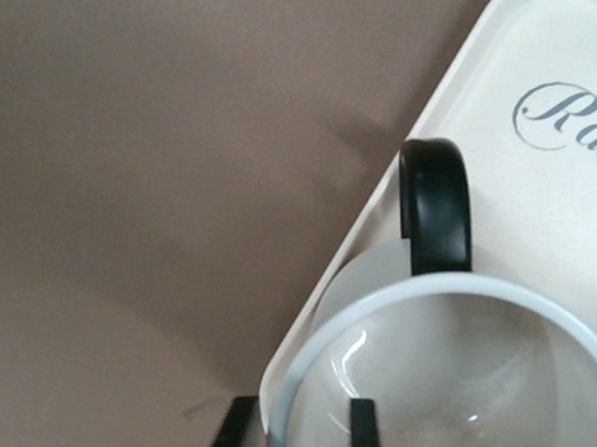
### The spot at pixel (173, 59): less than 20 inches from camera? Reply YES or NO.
YES

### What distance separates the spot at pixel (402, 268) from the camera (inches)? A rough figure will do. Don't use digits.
six inches

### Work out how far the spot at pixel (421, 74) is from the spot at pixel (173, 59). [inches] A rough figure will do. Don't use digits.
four inches

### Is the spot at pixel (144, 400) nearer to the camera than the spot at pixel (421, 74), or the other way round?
the spot at pixel (421, 74)

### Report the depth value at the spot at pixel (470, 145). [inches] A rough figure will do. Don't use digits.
eight inches

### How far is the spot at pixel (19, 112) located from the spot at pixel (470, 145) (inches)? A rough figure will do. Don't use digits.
seven inches

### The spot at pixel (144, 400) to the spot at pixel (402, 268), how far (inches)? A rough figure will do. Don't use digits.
six inches

